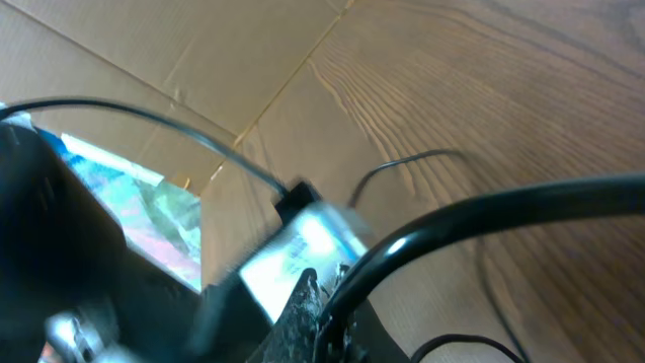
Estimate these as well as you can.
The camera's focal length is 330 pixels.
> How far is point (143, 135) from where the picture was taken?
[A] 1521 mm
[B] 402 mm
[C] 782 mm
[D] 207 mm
C
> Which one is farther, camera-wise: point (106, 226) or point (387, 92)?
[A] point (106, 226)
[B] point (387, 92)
B
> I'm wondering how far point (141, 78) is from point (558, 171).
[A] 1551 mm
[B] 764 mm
B
